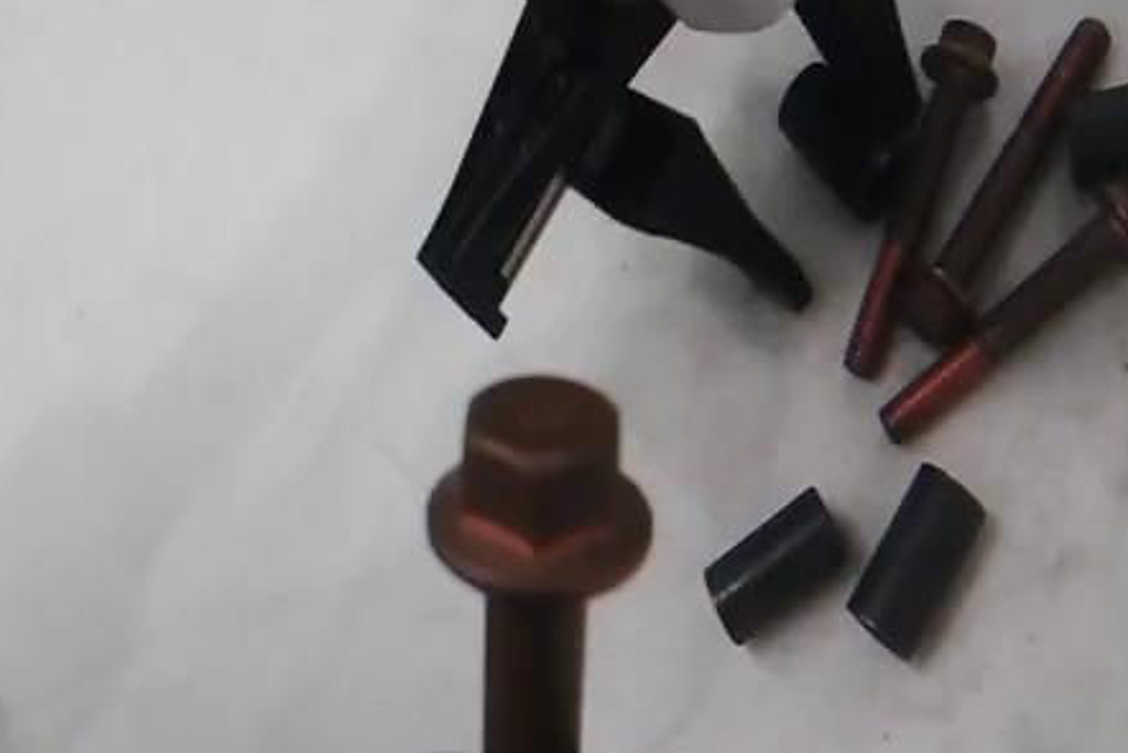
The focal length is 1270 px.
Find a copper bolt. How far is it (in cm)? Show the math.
Position in the image: (932, 297)
Edges: (922, 335), (1077, 24)
Size in the image = sqrt((1077 - 922)^2 + (335 - 24)^2) = 347 px
Actual size: about 7.6 cm
Depth = focal length * actual size / size in the image = 1270 * 7.6 / 347 = 27.8 cm
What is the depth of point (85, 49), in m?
0.470
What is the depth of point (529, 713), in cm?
10.1
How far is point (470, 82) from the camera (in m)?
0.381
